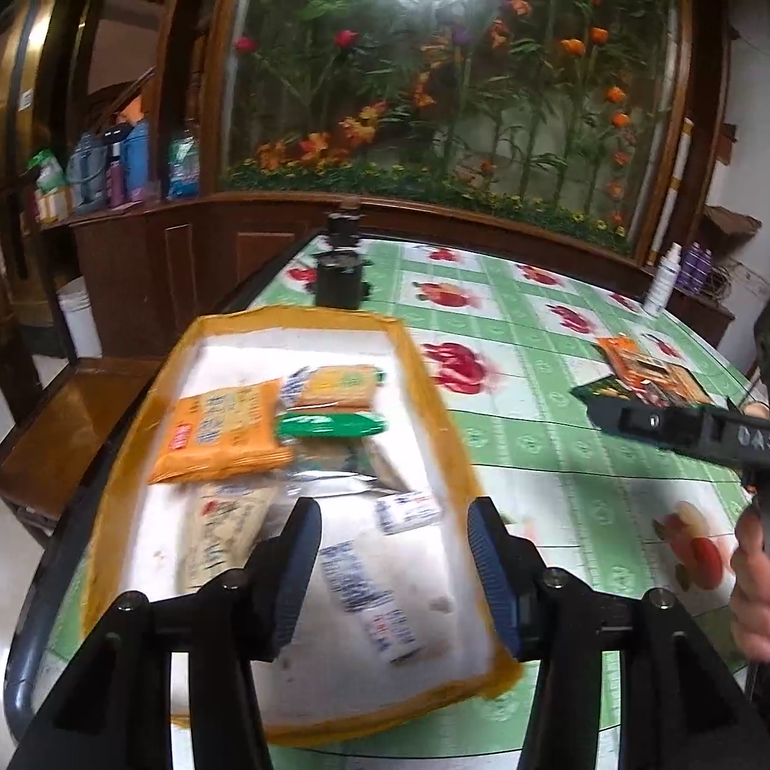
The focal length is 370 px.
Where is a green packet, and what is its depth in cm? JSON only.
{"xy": [332, 425], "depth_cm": 21.0}
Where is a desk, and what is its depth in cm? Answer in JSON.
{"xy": [550, 460], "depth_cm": 27.8}
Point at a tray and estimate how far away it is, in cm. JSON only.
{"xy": [428, 390], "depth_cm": 26.1}
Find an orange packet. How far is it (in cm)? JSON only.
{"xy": [222, 434], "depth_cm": 18.9}
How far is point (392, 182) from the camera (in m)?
1.203
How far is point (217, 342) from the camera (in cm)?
30.1
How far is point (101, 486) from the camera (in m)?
0.187
